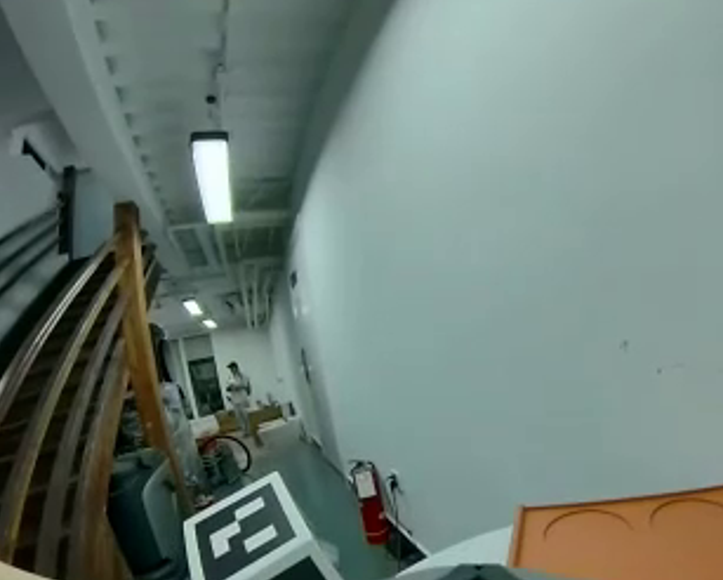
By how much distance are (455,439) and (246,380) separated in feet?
13.181

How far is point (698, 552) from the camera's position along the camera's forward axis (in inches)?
5.49

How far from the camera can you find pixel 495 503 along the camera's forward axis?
757 millimetres

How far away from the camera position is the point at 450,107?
33.67 inches

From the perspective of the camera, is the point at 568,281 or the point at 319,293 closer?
the point at 568,281

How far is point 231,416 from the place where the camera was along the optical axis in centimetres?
436.3

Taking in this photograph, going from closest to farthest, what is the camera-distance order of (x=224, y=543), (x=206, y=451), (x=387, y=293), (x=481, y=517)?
1. (x=224, y=543)
2. (x=481, y=517)
3. (x=387, y=293)
4. (x=206, y=451)

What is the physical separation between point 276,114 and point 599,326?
7.586ft

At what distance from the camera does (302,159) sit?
2579mm

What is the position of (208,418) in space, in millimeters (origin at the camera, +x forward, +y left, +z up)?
(4268, 1940, -1462)

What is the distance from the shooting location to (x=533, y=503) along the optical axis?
62.1 cm

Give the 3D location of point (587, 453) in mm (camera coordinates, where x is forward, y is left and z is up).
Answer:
(485, -385, -276)

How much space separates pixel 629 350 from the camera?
1.364ft

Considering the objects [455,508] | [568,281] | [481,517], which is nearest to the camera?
[568,281]

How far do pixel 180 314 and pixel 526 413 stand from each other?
489.6 centimetres

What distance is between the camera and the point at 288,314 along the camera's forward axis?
3806 mm

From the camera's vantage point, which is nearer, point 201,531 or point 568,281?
point 201,531

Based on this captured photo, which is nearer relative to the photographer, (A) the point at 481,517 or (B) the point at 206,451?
(A) the point at 481,517

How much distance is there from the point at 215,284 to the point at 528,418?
443.7 centimetres

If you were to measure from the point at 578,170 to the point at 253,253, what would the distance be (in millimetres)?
3819

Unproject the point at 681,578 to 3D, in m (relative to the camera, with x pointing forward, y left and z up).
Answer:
(0.126, -0.215, -0.196)

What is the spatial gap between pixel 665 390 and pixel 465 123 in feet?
2.319

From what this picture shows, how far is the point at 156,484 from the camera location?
1.910 m
